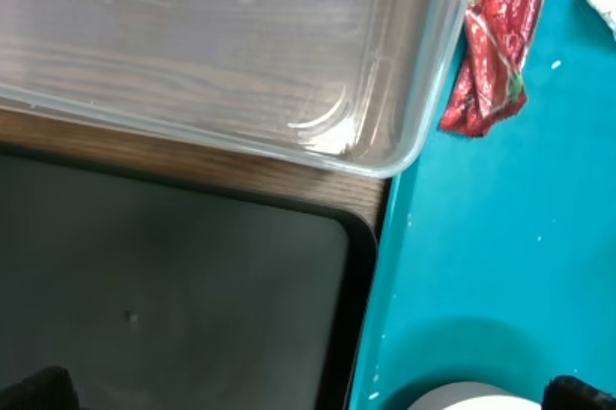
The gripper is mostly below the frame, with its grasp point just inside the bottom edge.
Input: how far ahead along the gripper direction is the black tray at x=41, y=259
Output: 18.7 centimeters
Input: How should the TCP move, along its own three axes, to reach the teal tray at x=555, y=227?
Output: 15.7 centimeters to the right, then 6.8 centimeters down, then 20.8 centimeters forward
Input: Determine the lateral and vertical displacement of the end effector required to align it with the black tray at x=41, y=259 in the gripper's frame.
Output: 16.5 centimeters to the left, then 8.0 centimeters down
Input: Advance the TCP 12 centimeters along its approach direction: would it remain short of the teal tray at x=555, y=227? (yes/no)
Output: yes
